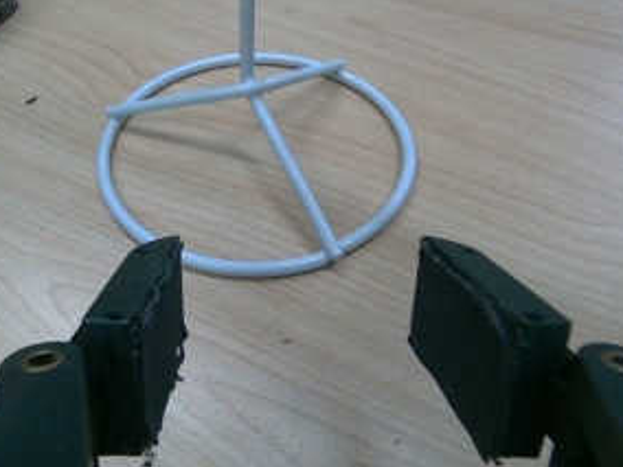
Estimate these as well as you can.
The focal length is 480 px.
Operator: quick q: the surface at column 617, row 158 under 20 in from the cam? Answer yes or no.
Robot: Yes
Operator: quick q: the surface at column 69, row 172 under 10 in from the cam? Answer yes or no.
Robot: Yes
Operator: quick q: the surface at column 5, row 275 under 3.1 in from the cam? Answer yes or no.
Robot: No
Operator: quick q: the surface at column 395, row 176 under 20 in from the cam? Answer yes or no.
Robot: Yes
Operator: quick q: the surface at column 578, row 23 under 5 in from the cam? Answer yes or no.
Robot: No
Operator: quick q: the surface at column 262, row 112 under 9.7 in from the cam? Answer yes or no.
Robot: Yes
